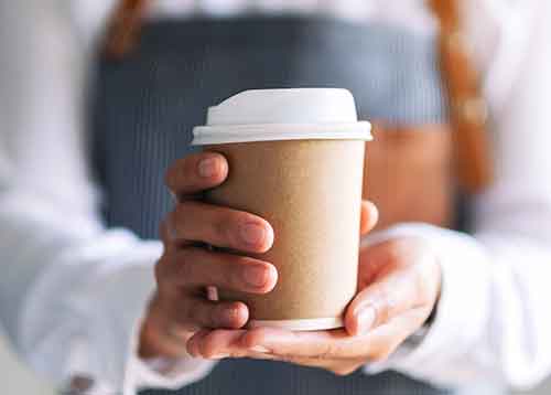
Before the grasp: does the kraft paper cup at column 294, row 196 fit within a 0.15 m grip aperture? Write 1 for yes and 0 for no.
1
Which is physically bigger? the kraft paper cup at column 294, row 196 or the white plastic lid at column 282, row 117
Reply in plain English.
The bigger one is the kraft paper cup.
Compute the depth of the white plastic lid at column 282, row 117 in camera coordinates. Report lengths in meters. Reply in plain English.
About 0.667 m from the camera.
